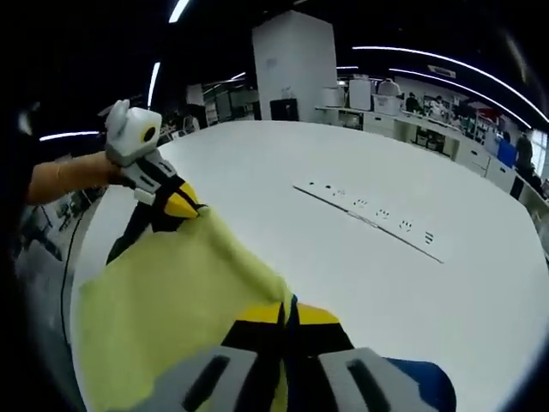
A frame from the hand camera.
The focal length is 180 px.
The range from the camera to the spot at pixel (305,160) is 457 millimeters.
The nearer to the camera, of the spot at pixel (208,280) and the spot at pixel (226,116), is the spot at pixel (208,280).
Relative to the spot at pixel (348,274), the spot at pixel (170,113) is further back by 3886 millimeters.
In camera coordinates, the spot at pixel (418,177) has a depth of 357 millimeters.
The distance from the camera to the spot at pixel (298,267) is 203 millimeters.
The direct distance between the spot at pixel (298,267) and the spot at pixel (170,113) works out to 6228 millimeters.
